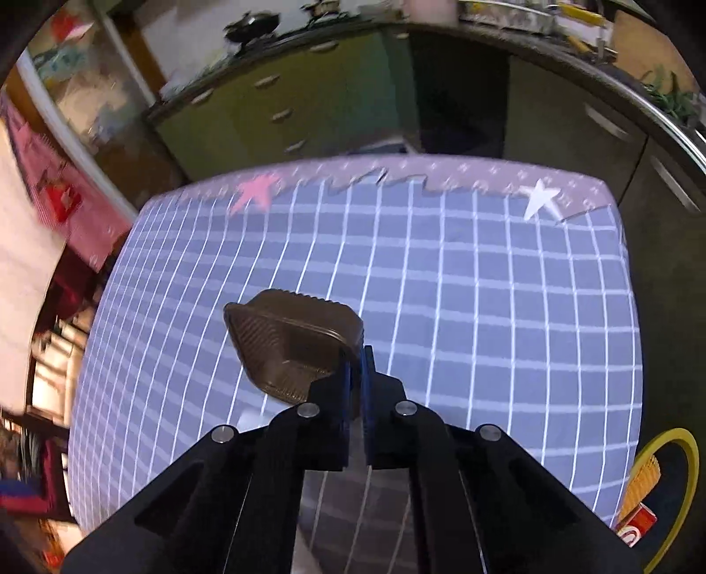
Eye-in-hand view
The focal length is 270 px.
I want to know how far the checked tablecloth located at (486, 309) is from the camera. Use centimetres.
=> about 15.5 centimetres
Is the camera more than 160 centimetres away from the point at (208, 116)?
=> no
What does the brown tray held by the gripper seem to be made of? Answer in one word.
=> Plastic
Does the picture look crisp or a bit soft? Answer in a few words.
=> A bit soft
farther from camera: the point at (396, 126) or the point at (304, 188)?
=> the point at (396, 126)
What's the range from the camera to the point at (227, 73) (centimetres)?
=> about 88.1 centimetres
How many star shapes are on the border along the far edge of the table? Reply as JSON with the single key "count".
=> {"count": 2}
